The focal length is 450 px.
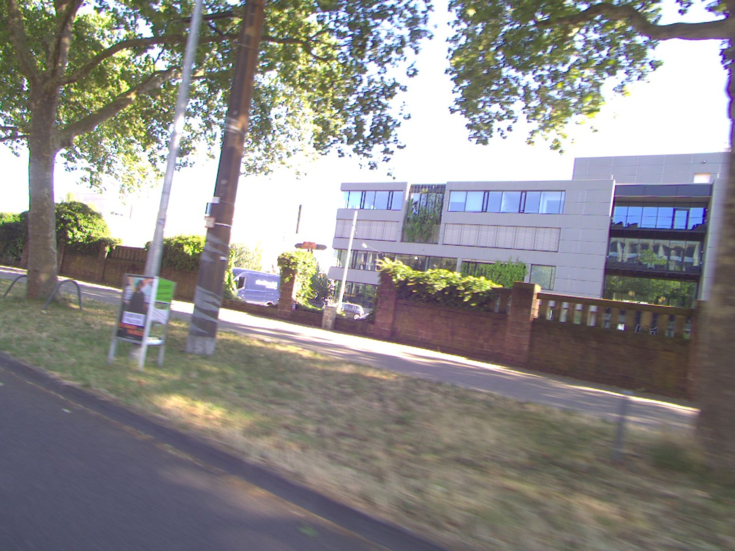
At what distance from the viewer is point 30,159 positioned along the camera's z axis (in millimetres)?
11632

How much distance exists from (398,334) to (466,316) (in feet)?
8.51

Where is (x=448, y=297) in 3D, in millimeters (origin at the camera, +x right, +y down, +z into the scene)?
(2752, 712, 15412)

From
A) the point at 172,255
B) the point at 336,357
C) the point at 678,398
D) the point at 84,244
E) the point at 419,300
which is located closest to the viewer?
the point at 336,357

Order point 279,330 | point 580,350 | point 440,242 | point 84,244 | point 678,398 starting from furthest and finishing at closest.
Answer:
point 440,242 → point 84,244 → point 279,330 → point 580,350 → point 678,398

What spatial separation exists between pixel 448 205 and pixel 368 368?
149 ft

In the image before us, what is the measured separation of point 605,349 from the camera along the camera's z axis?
1291 cm

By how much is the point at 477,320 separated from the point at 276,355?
769 centimetres

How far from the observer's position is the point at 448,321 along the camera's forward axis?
15314 mm

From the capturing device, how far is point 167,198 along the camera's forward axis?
20.8ft

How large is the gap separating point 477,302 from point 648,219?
3934 centimetres

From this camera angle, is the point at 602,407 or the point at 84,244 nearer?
the point at 602,407

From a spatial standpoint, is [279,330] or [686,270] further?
[686,270]

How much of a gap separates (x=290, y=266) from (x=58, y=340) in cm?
1169

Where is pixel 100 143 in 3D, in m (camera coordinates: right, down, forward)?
(-13.62, -6.46, 23.09)

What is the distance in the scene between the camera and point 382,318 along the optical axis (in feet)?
53.8

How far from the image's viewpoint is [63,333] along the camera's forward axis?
7.80m

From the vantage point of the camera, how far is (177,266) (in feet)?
74.4

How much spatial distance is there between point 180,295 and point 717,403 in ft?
71.7

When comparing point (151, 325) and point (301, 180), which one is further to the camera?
point (301, 180)

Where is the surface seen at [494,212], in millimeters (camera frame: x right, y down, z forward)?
(15569, -7371, 56003)

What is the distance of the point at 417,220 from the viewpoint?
5428 cm

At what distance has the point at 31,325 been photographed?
810 cm
